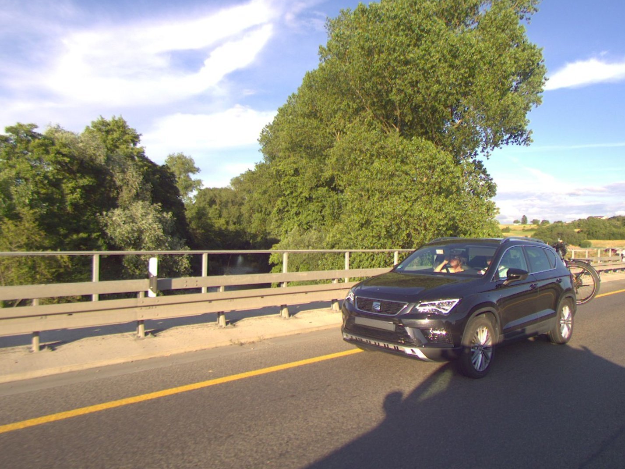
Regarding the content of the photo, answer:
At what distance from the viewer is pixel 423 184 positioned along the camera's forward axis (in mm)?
27628

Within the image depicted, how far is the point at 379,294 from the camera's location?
5.37 meters

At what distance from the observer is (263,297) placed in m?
7.47

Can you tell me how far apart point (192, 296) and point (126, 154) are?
49.6 m

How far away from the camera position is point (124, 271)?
1681 inches

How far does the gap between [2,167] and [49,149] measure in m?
4.02

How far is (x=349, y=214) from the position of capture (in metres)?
42.4

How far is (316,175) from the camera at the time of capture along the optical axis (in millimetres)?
53524

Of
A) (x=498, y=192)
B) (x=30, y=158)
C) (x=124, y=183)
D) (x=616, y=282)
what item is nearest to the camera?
(x=616, y=282)

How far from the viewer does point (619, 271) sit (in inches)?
855

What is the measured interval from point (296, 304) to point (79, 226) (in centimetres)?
3750

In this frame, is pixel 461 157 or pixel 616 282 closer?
pixel 616 282

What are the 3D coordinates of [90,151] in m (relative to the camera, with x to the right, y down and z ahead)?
(-21.11, -7.55, 41.27)

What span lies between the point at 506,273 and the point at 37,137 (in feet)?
144

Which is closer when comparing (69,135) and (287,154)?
(69,135)

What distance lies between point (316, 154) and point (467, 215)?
2843 cm

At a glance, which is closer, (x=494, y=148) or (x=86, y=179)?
(x=494, y=148)

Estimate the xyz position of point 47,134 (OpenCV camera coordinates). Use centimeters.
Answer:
(-2486, -902, 4088)

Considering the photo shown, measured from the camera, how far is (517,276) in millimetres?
5495

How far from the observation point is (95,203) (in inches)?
1761

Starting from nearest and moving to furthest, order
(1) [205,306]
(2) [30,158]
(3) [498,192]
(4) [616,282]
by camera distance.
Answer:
(1) [205,306]
(4) [616,282]
(3) [498,192]
(2) [30,158]

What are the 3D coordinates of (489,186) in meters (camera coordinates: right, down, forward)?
(14.54, -3.73, 35.82)

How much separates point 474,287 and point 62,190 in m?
41.7
